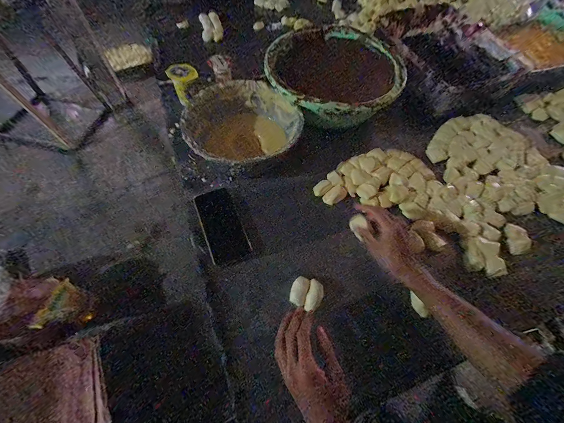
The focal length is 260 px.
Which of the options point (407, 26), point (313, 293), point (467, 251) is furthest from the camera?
point (407, 26)

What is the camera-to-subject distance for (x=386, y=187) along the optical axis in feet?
1.928

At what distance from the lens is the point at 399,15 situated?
82.4 cm

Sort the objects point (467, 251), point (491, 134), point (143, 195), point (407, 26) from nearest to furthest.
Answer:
point (467, 251) → point (491, 134) → point (407, 26) → point (143, 195)

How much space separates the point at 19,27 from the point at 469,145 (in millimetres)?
2442

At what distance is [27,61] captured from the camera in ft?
5.970

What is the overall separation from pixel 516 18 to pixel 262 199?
1.315 m

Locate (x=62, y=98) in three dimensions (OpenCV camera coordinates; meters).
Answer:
(-1.716, -0.881, 2.020)

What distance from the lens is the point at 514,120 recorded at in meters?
0.775

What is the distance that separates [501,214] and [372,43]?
549 mm

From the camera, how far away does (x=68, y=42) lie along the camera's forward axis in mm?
1709

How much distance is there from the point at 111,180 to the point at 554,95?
212.3cm

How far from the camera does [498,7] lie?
105.2 cm

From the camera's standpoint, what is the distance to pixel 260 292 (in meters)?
0.509

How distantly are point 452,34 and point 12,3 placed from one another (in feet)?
7.084

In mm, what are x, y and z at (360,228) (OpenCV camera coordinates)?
(148, 31, 487)

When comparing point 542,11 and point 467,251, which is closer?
point 467,251

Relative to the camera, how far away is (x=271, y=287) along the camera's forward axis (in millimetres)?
521

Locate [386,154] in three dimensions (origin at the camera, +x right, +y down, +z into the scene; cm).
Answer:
(26.1, -14.1, 64.2)

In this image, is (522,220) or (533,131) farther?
(533,131)

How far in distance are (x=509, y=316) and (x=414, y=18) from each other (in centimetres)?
89.6

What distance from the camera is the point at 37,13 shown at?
1.534 meters

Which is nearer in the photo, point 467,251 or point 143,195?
point 467,251
